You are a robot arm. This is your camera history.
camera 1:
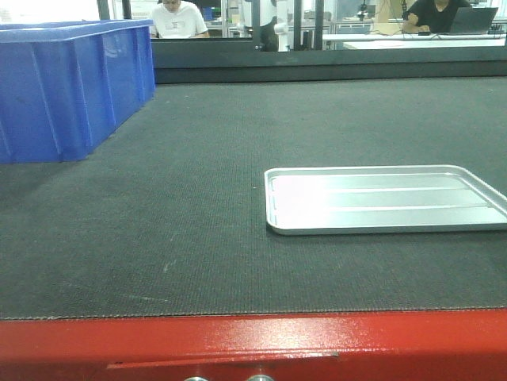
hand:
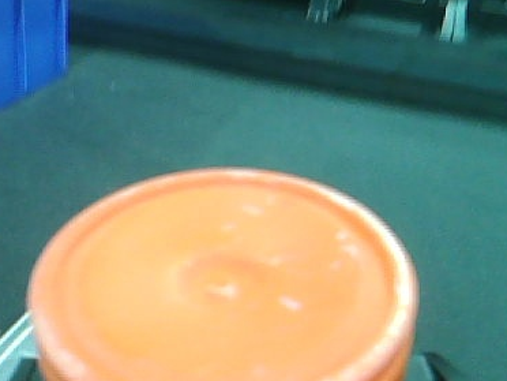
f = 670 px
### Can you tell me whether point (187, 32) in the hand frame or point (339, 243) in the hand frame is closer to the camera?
Point (339, 243) in the hand frame

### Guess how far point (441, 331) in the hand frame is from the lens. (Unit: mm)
546 millimetres

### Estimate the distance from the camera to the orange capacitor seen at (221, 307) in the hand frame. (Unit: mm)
74 millimetres

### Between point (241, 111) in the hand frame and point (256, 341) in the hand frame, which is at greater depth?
Point (241, 111) in the hand frame

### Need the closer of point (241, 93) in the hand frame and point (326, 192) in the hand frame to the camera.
Point (326, 192) in the hand frame

